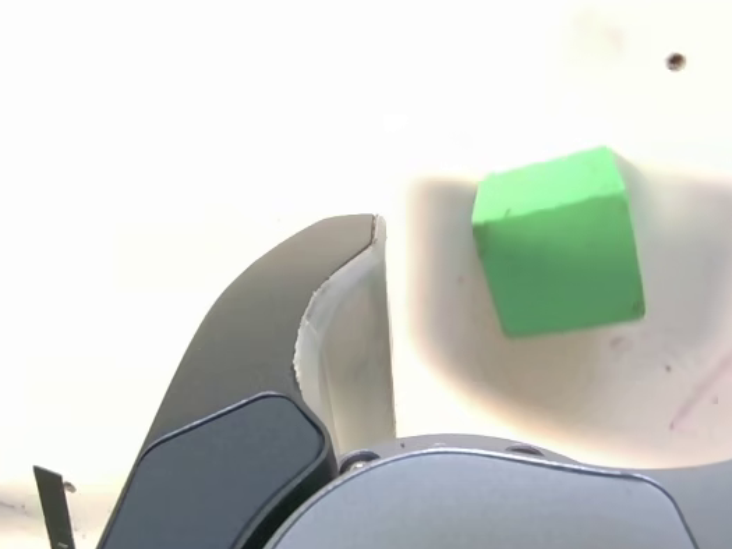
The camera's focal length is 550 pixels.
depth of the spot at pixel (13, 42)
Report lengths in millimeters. 202 millimeters from the camera.
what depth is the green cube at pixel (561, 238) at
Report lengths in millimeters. Maybe 140 millimeters.
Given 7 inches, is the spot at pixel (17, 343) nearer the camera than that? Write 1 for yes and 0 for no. 0
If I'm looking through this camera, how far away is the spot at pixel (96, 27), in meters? Close to 0.190 meters.
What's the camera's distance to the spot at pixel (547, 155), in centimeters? Approximately 16.9 centimeters.
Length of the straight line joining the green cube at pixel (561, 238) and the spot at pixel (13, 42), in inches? I get 8.1 inches.
